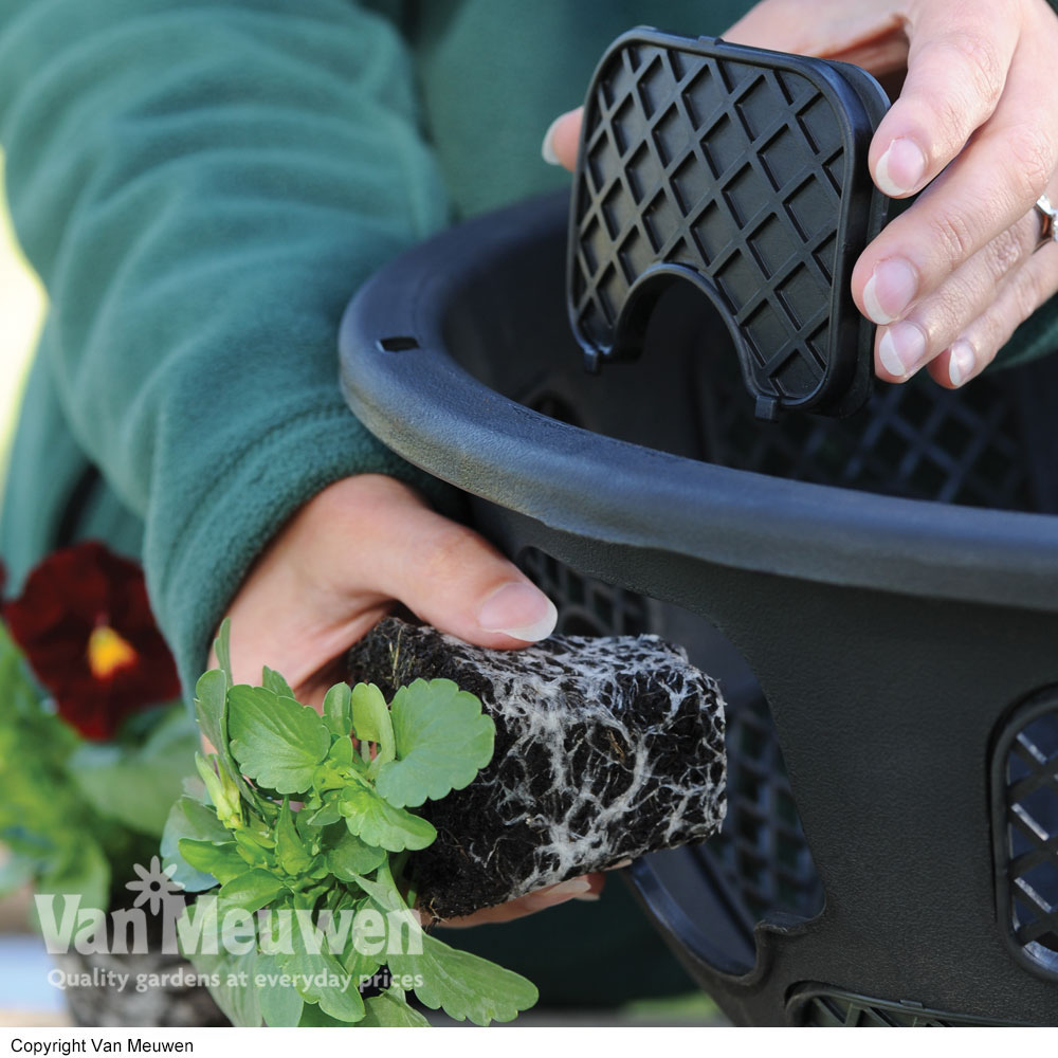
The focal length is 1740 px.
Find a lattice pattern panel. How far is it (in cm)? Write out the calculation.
Position in the image: (722, 207)
Edge pixels: (610, 55), (864, 395)
Size in pixels = sqrt((864 - 610)^2 + (395 - 55)^2) = 424 px
Actual size: about 10.1 cm
Distance = focal length * actual size / size in pixels = 1740 * 10.1 / 424 = 41.4 cm
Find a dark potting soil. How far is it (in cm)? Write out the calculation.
Position in the image: (562, 758)
Edge pixels: (352, 678), (721, 751)
Size in pixels = sqrt((721 - 352)^2 + (751 - 678)^2) = 376 px
Actual size: about 8.5 cm
Distance = focal length * actual size / size in pixels = 1740 * 8.5 / 376 = 39.3 cm
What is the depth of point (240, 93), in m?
0.584
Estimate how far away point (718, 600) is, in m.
0.360
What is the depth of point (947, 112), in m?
0.390
